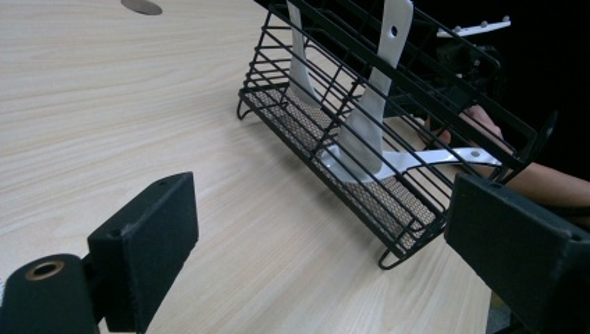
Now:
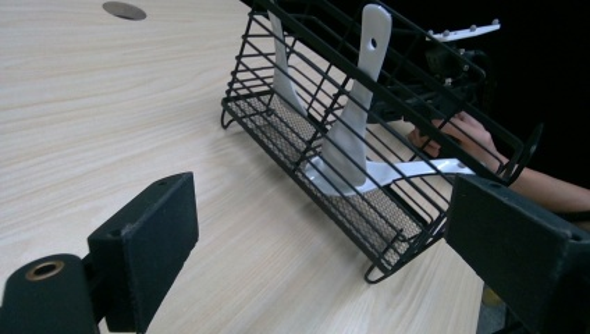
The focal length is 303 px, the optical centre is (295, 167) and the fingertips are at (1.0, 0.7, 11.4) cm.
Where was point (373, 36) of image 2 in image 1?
[393, 24]
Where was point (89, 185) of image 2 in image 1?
[115, 168]
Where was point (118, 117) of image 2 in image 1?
[139, 106]
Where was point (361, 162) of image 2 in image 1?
[378, 148]
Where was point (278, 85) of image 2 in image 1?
[296, 76]
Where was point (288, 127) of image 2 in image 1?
[306, 116]
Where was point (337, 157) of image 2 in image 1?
[354, 145]
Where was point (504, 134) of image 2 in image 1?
[518, 123]
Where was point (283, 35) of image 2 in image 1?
[301, 26]
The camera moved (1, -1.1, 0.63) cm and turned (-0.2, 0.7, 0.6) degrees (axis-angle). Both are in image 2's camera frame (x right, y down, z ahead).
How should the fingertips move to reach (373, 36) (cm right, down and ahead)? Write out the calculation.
Match in image 1: (393, 24)
Lens distortion: small
Corrected for the turn = (393, 24) rotated by (0.2, -0.7, -0.6) degrees = (388, 22)
Shift in x = 388 - 373 = 15 px
Pixels from centre = 388 - 295 = 93 px
Depth = (focal length * move right - pixels from centre * move ahead) / shift = (303 * 1 - 93 * 0.63) / 15 = (303 - 58.59) / 15 = 244.41 / 15 = 16.3 cm
Right of the camera = (x - centre x) * depth / focal length = (373 - 295) * 16.3 / 303 = 4.2 cm
Down from the camera = (y - centre y) * depth / focal length = (36 - 167) * 16.3 / 303 = -7.0 cm
Offset = (right, down, depth) - fingertips = (4.2, -7.0, 16.3) - (1.0, 0.7, 11.4) = (3.2, -7.7, 4.9) cm
Would the fingertips close on that exact spot? no
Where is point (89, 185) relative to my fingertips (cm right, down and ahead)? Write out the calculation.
Match in image 1: (115, 168)
Lens distortion: small
Corrected for the turn = (115, 168) rotated by (0.2, -0.7, -0.6) degrees = (110, 169)
Shift in x = 110 - 89 = 21 px
Pixels from centre = 110 - 295 = -185 px
Depth = (focal length * move right - pixels from centre * move ahead) / shift = (303 * 1 - (-185) * 0.63) / 21 = (303 - (-116.55)) / 21 = 419.55 / 21 = 20.0 cm
Right of the camera = (x - centre x) * depth / focal length = (89 - 295) * 20.0 / 303 = -13.6 cm
Down from the camera = (y - centre y) * depth / focal length = (185 - 167) * 20.0 / 303 = 1.2 cm
Offset = (right, down, depth) - fingertips = (-13.6, 1.2, 20.0) - (1.0, 0.7, 11.4) = (-14.6, 0.5, 8.6) cm
Would the fingertips close on that exact spot? no
